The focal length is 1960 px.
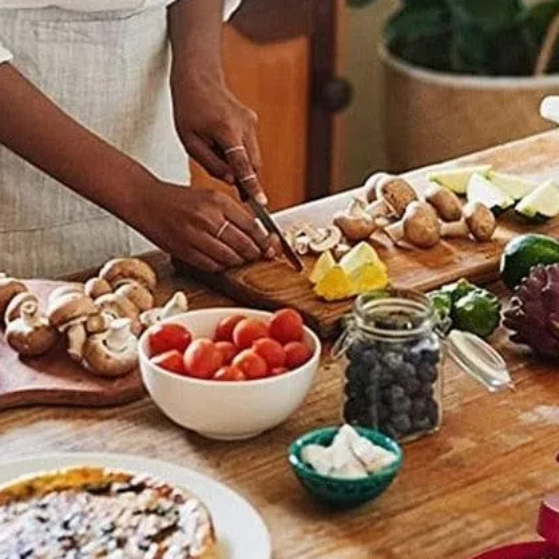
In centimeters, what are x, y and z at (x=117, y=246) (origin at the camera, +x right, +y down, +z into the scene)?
(-18, -4, 216)

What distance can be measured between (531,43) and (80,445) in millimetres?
2285

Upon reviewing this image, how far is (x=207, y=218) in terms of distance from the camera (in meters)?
1.85

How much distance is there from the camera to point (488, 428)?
162 cm

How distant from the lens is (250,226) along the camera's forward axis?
73.1 inches

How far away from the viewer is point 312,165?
11.2 ft

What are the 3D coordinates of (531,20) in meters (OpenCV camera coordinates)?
(0.48, -0.49, 3.70)

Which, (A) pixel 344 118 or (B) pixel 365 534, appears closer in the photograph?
(B) pixel 365 534

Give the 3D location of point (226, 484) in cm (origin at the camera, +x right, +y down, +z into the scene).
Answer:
(-4, 16, 153)

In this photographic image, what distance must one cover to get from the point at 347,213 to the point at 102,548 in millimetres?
656

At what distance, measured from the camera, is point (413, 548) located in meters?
1.44

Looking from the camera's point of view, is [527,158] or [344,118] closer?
[527,158]

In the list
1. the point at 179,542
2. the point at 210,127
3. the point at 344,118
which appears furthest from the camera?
the point at 344,118

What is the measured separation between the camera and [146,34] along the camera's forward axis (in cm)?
218

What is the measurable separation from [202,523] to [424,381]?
0.89 ft

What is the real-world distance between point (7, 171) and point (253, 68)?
115 cm

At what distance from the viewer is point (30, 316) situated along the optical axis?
1.70 metres

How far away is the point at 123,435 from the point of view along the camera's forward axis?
1.61 meters

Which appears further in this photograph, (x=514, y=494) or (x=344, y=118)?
(x=344, y=118)

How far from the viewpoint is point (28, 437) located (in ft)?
5.24

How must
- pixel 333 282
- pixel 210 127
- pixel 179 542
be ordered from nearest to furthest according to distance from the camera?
1. pixel 179 542
2. pixel 333 282
3. pixel 210 127

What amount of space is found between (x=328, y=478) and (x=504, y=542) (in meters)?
0.14

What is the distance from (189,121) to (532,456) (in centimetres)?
70
